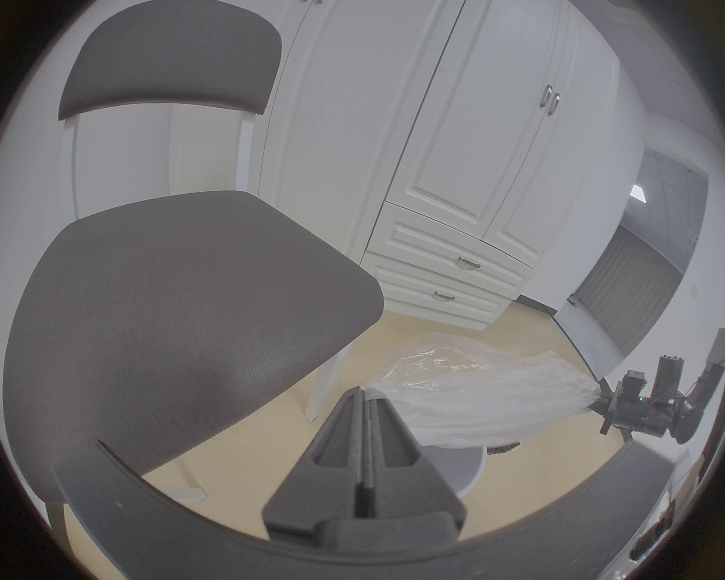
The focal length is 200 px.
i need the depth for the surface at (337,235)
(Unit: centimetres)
Its depth is about 65.3 centimetres.
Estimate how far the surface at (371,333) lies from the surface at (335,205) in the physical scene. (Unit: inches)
19.0 inches or so.
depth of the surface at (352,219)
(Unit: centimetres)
I'd estimate 61.9 centimetres.
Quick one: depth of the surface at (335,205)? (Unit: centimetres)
Roughly 58.8 centimetres.
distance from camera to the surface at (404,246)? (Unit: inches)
It's roughly 26.4 inches from the lens.
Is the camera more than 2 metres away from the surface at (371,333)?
no
